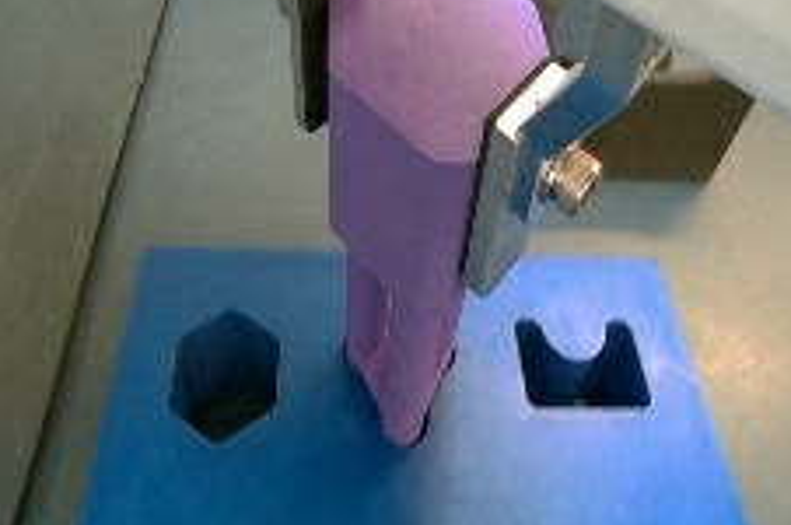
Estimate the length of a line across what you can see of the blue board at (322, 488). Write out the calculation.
Real size ≈ 22.6 cm
Edges: (92, 488), (733, 488)
Size in the image = 733 - 92 = 641 px
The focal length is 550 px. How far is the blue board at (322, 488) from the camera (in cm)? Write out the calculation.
Depth = focal length · real size / size in the image = 550 · 22.6 / 641 = 19.4 cm
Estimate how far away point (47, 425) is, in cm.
24.4
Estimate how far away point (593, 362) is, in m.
0.223
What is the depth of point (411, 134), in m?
0.120
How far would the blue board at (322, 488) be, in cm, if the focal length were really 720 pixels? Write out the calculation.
Depth = focal length · real size / size in the image = 720 · 22.6 / 641 = 25.4 cm
